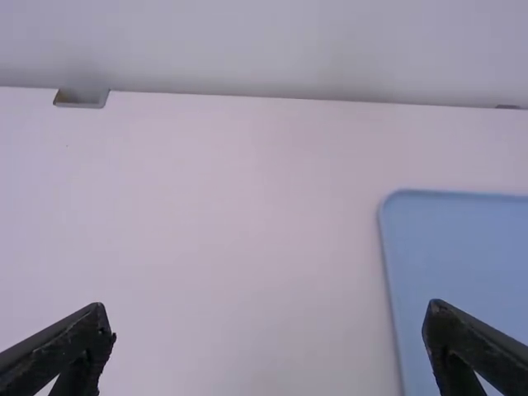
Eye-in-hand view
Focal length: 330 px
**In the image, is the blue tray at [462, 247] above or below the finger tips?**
above

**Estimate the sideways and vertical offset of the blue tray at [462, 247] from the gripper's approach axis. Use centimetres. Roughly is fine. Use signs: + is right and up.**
(20, -11)

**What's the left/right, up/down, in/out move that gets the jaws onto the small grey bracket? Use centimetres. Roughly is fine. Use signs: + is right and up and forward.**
(-24, 1, 36)

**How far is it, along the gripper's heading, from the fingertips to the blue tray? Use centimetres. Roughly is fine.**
21

